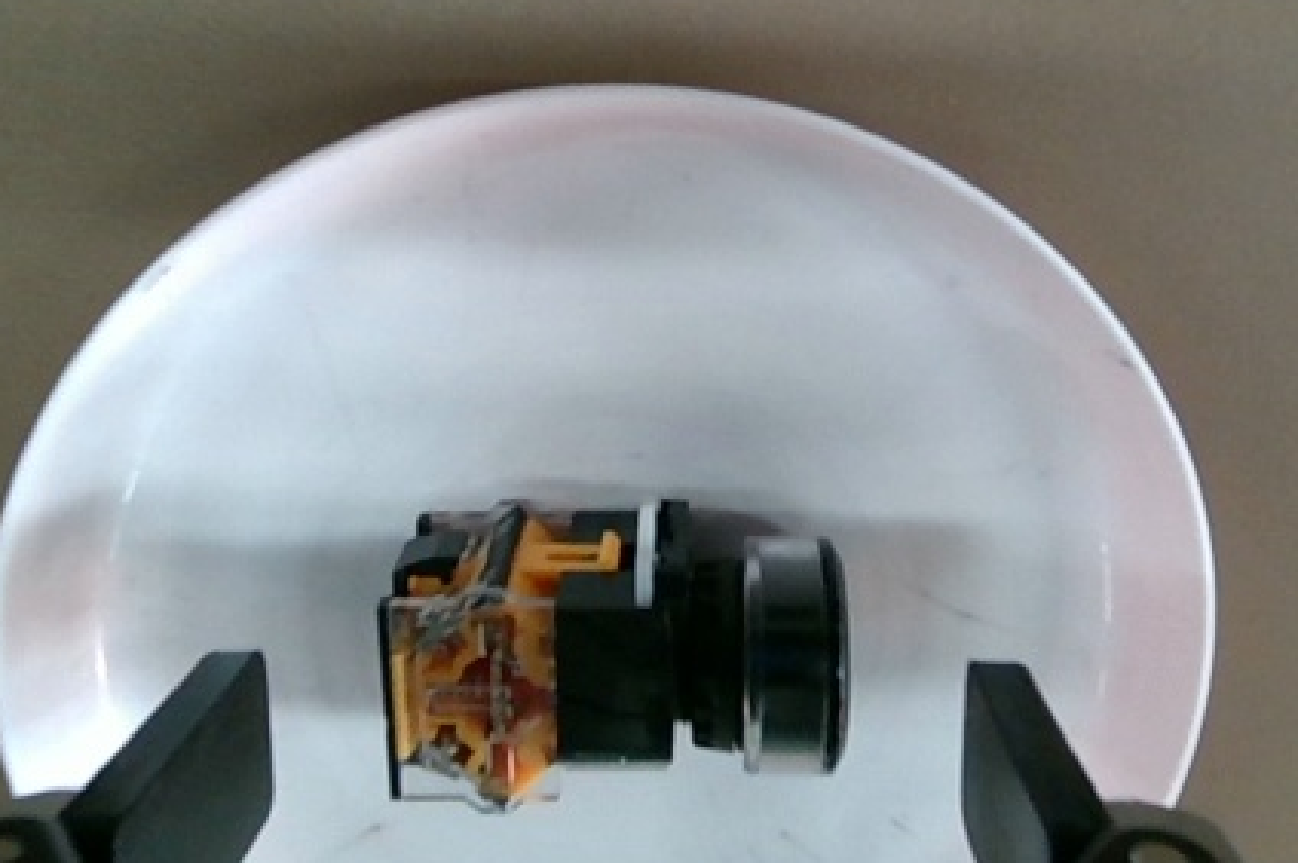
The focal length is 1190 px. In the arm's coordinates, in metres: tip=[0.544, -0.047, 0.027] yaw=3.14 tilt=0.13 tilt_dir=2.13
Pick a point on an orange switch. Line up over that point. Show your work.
Orange switch: at (607, 647)
Where the gripper would land: (626, 673)
Error right in the image ≈ -0.003 m
Error up in the image ≈ 0.004 m
Image right, in the arm's axes = (cos(yaw), sin(yaw)) = (cos(3.14), sin(3.14)) = (-1.000, 0.002)
Image up, in the arm's axes = (-sin(yaw), cos(yaw)) = (-0.002, -1.000)
Move = error right * image right + error up * image up = -0.003 * (-1.000, 0.002) + 0.004 * (-0.002, -1.000) = (0.003, -0.004) m
New position = tip + move = (0.544, -0.047) + (0.003, -0.004) = (0.547, -0.051) m
Length of the move = sqrt(0.003^2 + (-0.004)^2) = 0.005 m
Lined up to begin with (within 0.02 m)? 0.005 < 0.02, so yes
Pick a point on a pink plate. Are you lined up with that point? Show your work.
Pink plate: at (332, 313)
Where the gripper would land: (626, 673)
Error right in the image ≈ -0.043 m
Error up in the image ≈ 0.048 m
Image right, in the arm's axes = (cos(yaw), sin(yaw)) = (cos(3.14), sin(3.14)) = (-1.000, 0.002)
Image up, in the arm's axes = (-sin(yaw), cos(yaw)) = (-0.002, -1.000)
Move = error right * image right + error up * image up = -0.043 * (-1.000, 0.002) + 0.048 * (-0.002, -1.000) = (0.043, -0.048) m
New position = tip + move = (0.544, -0.047) + (0.043, -0.048) = (0.587, -0.095) m
Length of the move = sqrt(0.043^2 + (-0.048)^2) = 0.064 m
Lined up (within 0.02 m)? 0.064 >= 0.02, so no
